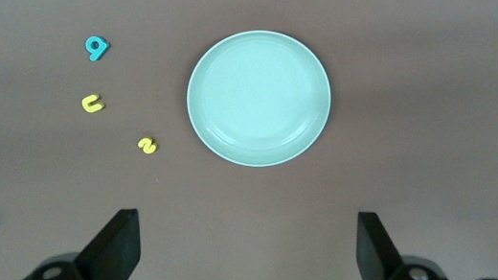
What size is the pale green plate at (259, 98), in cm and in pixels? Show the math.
Real span ≈ 20.0 cm
Edge pixels: (187, 98), (330, 98)
Apparent span = 330 - 187 = 143 px
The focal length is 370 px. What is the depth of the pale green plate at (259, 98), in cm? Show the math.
Distance from the camera = focal length × real span / apparent span = 370 × 20.0 / 143 = 51.7 cm
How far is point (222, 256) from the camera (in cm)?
61.4
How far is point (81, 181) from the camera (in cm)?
55.9
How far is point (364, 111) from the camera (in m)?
0.55
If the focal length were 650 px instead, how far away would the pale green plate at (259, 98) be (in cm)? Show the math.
Distance from the camera = focal length × real span / apparent span = 650 × 20.0 / 143 = 90.9 cm
